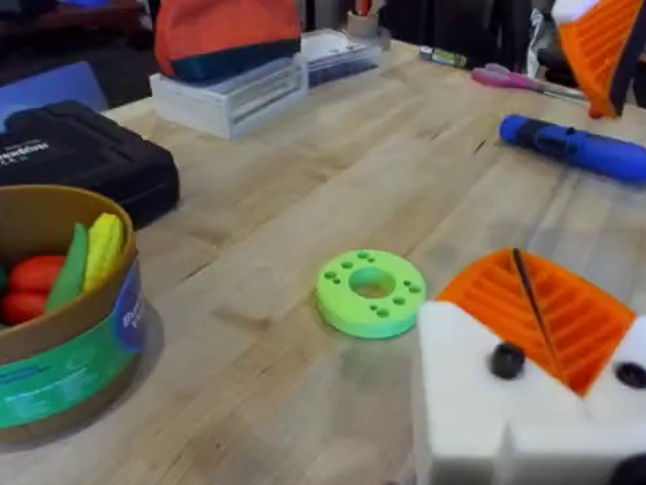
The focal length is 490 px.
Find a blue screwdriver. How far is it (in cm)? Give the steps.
Pixel: (582, 146)
Endpoints: (578, 167), (589, 132)
Apparent span = √((589 - 578)² + (167 - 132)²) = 37 px
Actual span ≈ 4.4 cm
Distance from the camera = focal length · actual span / apparent span = 490 · 4.4 / 37 = 58.3 cm
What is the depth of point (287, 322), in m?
0.376
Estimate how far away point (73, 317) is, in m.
0.245
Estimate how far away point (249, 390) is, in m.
0.326
